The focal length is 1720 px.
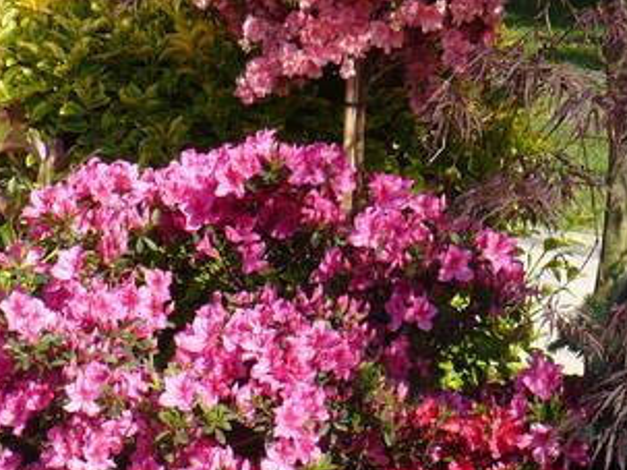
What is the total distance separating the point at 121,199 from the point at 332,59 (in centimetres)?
76

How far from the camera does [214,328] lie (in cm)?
373

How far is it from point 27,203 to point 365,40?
96 cm

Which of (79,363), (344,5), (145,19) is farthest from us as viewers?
(145,19)

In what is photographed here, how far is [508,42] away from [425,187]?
32.9 inches

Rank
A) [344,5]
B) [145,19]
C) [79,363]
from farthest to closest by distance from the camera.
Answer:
[145,19], [344,5], [79,363]

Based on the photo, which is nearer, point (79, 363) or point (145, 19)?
point (79, 363)

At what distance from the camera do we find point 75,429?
3545 millimetres

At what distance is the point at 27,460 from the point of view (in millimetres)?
4026

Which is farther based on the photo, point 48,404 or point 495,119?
point 495,119

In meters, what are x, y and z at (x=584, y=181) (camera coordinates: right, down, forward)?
(0.62, -0.12, 3.93)

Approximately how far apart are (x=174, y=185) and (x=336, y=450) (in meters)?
0.73

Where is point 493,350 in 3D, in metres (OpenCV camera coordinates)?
(0.46, 0.30, 4.39)

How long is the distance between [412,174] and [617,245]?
81 centimetres

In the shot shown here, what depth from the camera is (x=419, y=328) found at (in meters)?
4.07

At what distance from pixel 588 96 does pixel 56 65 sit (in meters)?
2.20

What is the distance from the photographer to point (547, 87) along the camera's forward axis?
3817 millimetres

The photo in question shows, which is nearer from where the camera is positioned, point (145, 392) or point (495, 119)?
point (145, 392)

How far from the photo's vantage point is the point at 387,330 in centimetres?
407

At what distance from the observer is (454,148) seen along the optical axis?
16.9 feet

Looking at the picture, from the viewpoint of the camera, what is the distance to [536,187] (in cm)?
385

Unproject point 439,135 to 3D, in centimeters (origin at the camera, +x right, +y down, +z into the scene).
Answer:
(32, -25, 444)

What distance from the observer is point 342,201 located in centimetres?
414
